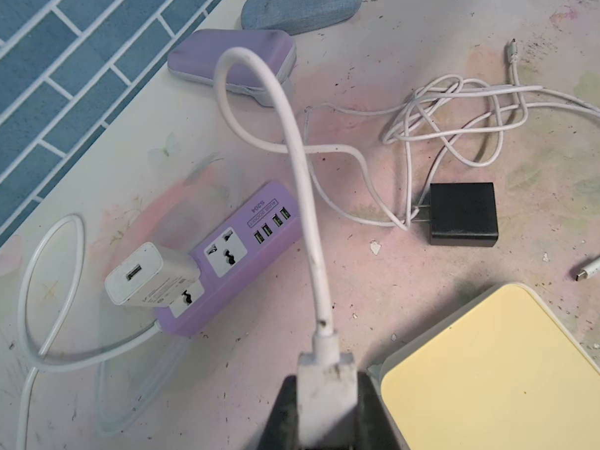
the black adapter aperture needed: 5.0 centimetres.
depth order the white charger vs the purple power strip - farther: The purple power strip.
